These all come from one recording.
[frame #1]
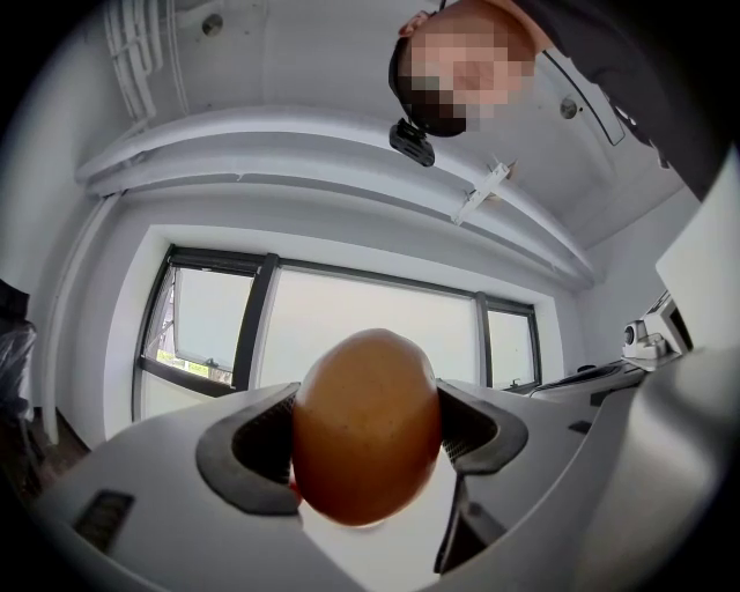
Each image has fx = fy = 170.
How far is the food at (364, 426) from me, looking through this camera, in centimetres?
5.9 cm
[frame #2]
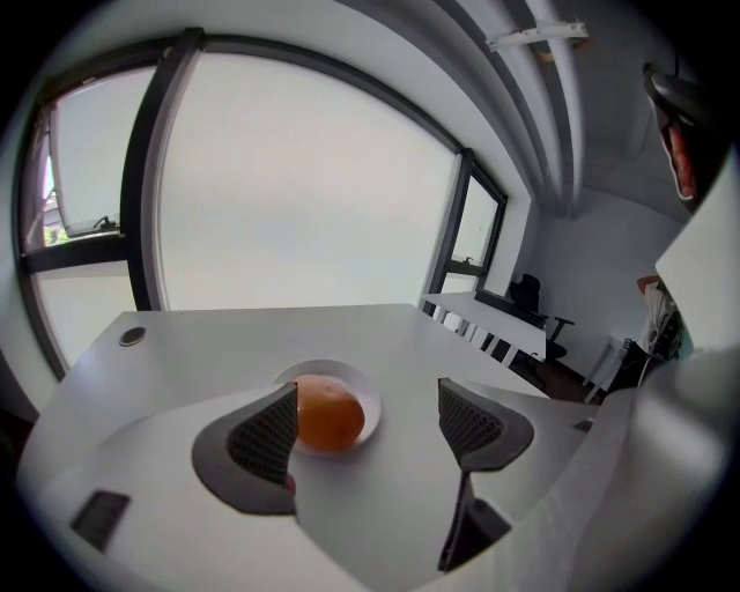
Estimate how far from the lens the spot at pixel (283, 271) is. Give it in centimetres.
73.8 cm
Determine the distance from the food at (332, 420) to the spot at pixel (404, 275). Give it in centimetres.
109.5 cm
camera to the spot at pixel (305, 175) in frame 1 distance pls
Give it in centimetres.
68.9 cm
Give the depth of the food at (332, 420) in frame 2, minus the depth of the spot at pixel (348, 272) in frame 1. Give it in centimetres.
-100.0 cm
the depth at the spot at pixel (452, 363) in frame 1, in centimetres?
119.9 cm
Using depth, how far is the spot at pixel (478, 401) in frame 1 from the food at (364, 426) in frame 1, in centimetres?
5.8 cm
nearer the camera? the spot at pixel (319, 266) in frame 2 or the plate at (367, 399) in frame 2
the plate at (367, 399) in frame 2
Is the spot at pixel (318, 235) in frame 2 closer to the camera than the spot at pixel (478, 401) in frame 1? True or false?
false
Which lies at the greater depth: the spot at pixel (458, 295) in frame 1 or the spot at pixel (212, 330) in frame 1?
the spot at pixel (458, 295) in frame 1
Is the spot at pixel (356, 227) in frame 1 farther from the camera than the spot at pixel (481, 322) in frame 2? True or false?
true
